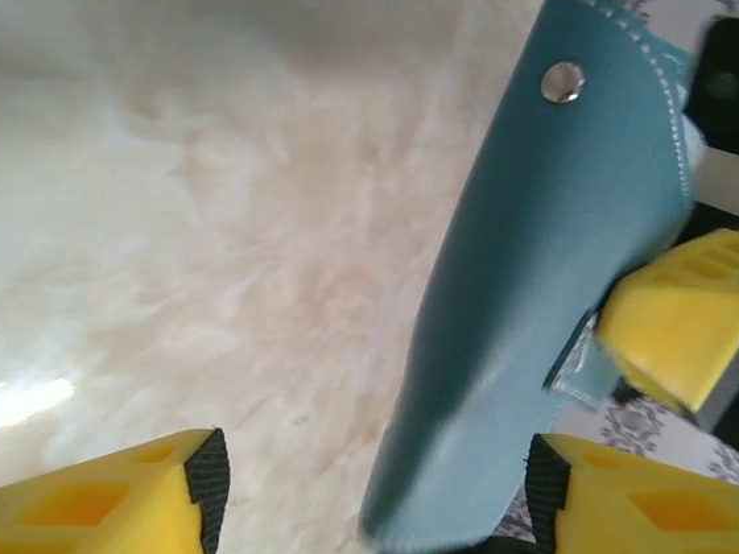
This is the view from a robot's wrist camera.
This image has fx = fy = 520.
Along the camera's viewing axis, the spot at pixel (354, 503) is 391 millimetres out.
By my estimate, the spot at pixel (552, 228) is 102 millimetres from the camera.
By my estimate, the spot at pixel (731, 92) is 168 millimetres from the camera.
The spot at pixel (312, 4) lies at roughly 211 millimetres from the camera.
As the crow flies, the spot at pixel (552, 228) to the spot at pixel (651, 504) is 51 millimetres.
The distance from the camera to the spot at pixel (285, 257) is 238 millimetres.
Between the spot at pixel (17, 219) and the spot at pixel (651, 504), the one lying at greater depth is the spot at pixel (17, 219).
Between the spot at pixel (731, 92) and the spot at pixel (285, 257), the distance is 181 millimetres.
